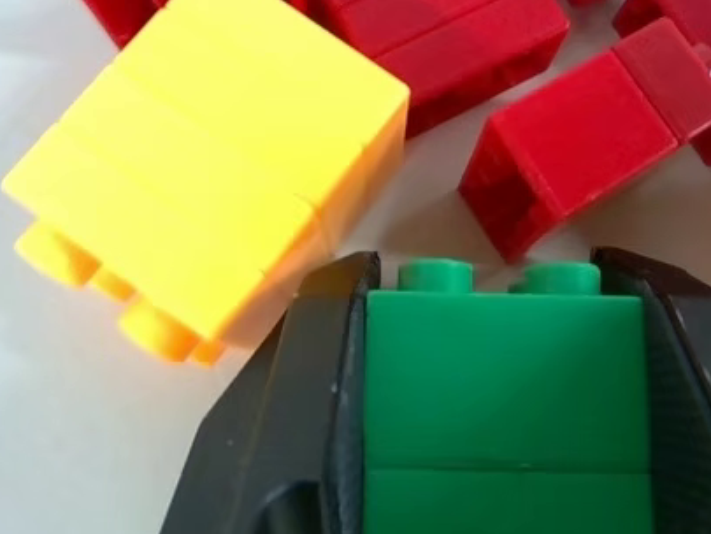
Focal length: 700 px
Prompt: Is the green block seen at (504, 448) nearer than 1 inch to the camera or not? Return a boolean.
Response: false

Prompt: What's the distance to the spot at pixel (692, 392) from the camera position?
Response: Estimated at 2.4 inches.

Prompt: I want to know how far the spot at pixel (534, 301) is from the camera.
Response: About 3.0 inches from the camera.

Prompt: How far away does the spot at pixel (515, 468) sit from the point where this was shot?
Response: The spot at pixel (515, 468) sits about 2.9 inches away.

Prompt: Between the spot at pixel (7, 385) and the spot at pixel (288, 93), which is further from where the shot was taken?
Response: That would be the spot at pixel (7, 385).

